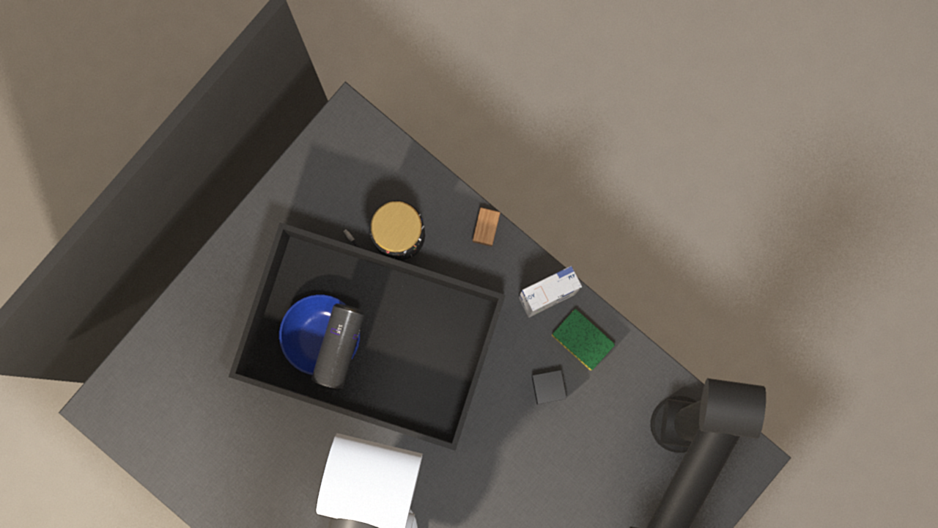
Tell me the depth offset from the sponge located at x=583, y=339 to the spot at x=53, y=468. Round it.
about 3 feet

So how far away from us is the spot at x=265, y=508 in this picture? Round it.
about 10 feet

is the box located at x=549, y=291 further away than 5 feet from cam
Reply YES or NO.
YES

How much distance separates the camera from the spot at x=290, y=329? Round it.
about 10 feet

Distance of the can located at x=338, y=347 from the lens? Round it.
about 10 feet

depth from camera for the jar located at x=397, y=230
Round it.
about 10 feet

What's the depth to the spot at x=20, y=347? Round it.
about 10 feet

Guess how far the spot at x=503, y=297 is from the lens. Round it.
about 10 feet

